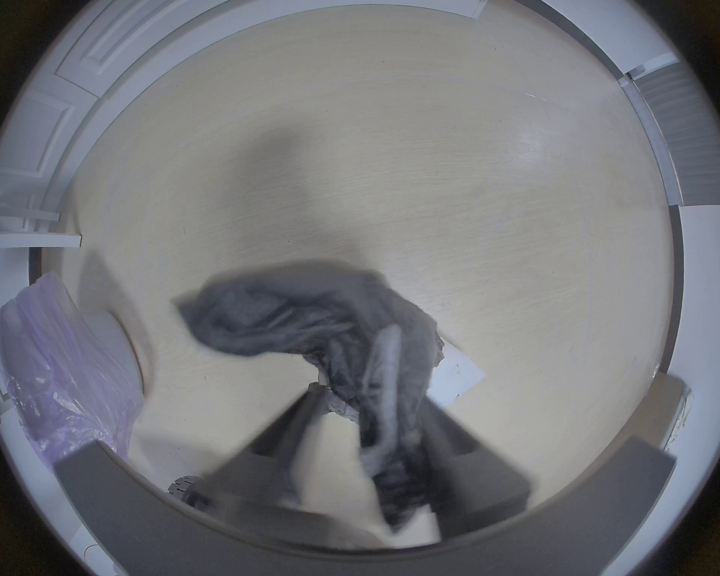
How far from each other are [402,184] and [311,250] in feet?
0.371

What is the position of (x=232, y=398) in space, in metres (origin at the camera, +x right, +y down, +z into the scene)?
(-0.158, 0.136, 0.193)

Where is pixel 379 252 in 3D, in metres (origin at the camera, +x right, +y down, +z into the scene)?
(0.019, -0.035, 0.185)

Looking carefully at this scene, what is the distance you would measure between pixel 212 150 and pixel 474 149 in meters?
0.313

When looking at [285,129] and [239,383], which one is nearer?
[285,129]

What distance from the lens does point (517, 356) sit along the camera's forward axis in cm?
20.4

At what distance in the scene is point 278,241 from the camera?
180 mm

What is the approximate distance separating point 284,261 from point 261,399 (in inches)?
6.37

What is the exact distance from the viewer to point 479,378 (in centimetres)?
20.4

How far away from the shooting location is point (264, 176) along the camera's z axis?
17.3 centimetres

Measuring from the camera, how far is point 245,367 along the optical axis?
19.0 centimetres

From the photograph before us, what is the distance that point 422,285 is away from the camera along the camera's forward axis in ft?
0.623

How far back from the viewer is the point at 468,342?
0.198 meters

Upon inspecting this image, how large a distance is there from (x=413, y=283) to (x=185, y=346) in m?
0.283

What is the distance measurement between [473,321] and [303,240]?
0.658ft

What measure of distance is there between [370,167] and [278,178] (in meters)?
0.094

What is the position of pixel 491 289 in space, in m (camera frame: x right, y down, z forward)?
(0.148, 0.001, 0.194)

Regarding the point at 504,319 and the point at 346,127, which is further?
the point at 504,319

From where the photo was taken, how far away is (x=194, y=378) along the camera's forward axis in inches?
7.47

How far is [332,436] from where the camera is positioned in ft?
0.662

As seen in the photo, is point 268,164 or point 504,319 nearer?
point 268,164
